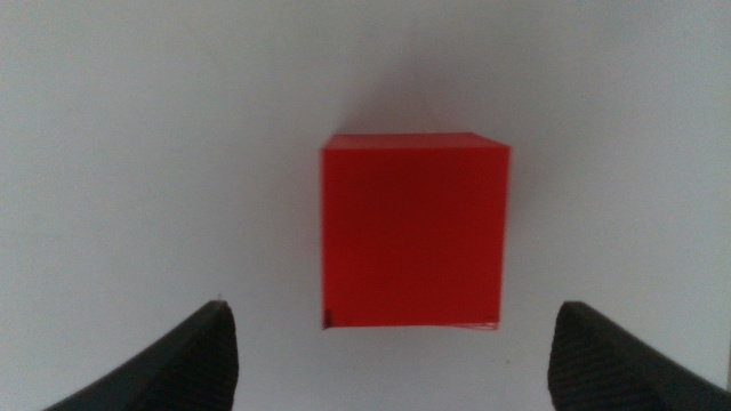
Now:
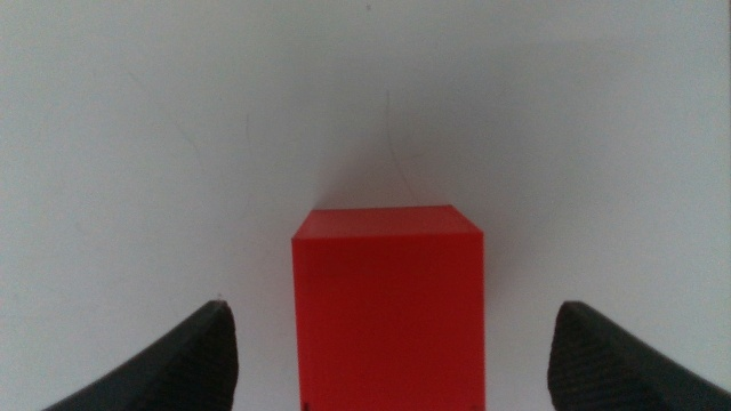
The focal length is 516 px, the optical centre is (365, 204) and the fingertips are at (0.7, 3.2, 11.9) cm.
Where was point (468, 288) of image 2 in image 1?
[492, 200]
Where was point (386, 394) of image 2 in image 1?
[406, 301]
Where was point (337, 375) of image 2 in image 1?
[359, 282]
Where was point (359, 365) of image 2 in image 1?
[381, 273]
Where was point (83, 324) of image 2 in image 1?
[102, 243]
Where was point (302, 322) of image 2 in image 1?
[327, 230]
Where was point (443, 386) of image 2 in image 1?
[461, 294]
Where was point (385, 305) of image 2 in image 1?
[409, 214]
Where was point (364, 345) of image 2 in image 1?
[387, 253]
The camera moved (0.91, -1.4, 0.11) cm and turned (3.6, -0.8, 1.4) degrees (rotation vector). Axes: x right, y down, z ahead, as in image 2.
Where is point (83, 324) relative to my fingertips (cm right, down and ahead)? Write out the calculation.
In image 1: (102, 243)
Lens distortion: small
With the camera's turn undone = (102, 243) rotated by (-3.6, 0.8, -1.4) degrees = (111, 282)
Parallax in y = 282 - 324 = -42 px
Pixels from centre = 282 - 204 = 78 px
Depth = (focal length × move down - pixels from centre × move ahead) / parallax = (516 × (-1.4) - 78 × 0.11) / (-42) = (-722.4 - 8.58) / (-42) = -730.98 / (-42) = 17.4 cm
Right of the camera = (x - centre x) × depth / focal length = (83 - 365) × 17.4 / 516 = -9.5 cm
Down from the camera = (y - centre y) × depth / focal length = (324 - 204) × 17.4 / 516 = 4.0 cm
From the fingertips = (right, down, depth) - fingertips = (-9.5, 4.0, 17.4) - (0.7, 3.2, 11.9) = (-10.2, 0.8, 5.5) cm
If I closed now, would that point be between the fingertips? no
